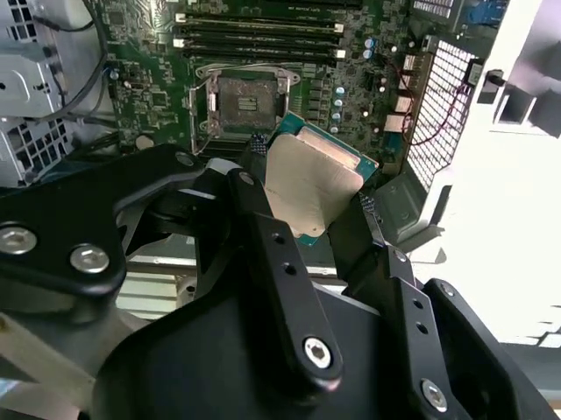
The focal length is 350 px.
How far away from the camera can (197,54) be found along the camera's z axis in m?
0.330

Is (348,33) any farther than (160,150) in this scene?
Yes

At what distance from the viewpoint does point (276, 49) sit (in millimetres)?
327

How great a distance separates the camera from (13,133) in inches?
12.27

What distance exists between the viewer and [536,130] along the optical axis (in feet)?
1.254

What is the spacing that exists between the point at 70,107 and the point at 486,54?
31.7 centimetres

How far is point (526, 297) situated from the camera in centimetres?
53.7

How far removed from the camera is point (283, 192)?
14.9 cm

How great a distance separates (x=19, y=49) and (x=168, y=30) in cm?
12.1

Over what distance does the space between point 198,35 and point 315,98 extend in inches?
4.92

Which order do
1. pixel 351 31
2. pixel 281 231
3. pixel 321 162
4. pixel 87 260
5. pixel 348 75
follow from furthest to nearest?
1. pixel 348 75
2. pixel 351 31
3. pixel 321 162
4. pixel 281 231
5. pixel 87 260

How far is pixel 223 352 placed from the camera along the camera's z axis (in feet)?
0.203

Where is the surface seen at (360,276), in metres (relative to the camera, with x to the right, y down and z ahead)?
(0.029, 0.025, 0.125)

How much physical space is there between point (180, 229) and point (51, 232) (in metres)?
0.043

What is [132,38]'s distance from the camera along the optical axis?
327 millimetres

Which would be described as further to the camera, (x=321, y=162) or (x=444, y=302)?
(x=321, y=162)

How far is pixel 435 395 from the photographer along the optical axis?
2.64 inches

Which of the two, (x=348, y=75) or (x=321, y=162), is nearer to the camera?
(x=321, y=162)

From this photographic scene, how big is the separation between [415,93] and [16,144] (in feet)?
1.222

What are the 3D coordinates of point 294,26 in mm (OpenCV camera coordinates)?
(14, -166, 315)

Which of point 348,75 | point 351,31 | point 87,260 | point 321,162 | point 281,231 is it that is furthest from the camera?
point 348,75

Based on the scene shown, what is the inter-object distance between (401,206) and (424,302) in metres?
0.225

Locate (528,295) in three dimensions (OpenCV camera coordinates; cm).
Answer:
(38.7, 13.6, 53.4)
